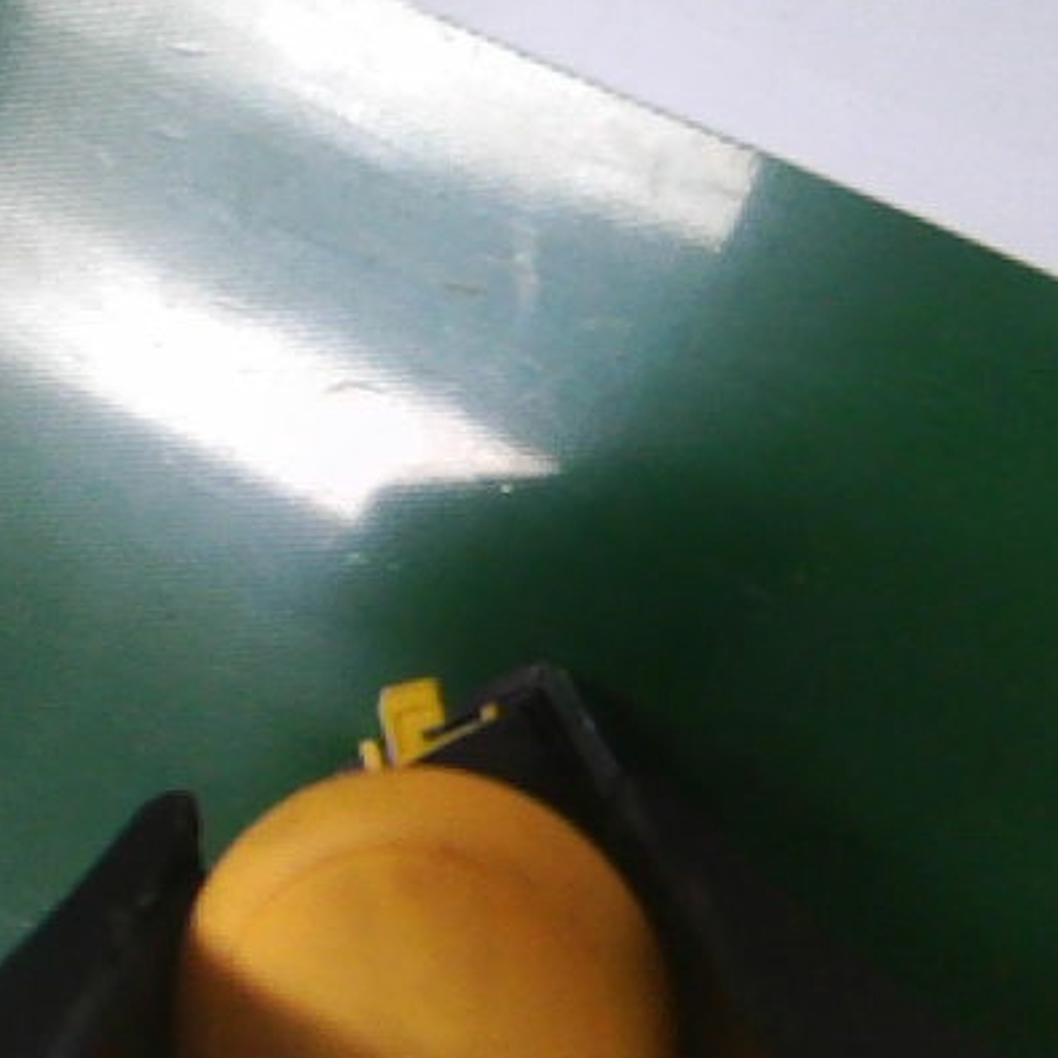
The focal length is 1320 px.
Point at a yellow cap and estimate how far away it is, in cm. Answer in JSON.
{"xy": [421, 1011], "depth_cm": 8.5}
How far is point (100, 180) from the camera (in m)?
0.17
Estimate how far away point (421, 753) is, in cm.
11.9
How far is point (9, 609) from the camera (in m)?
0.18
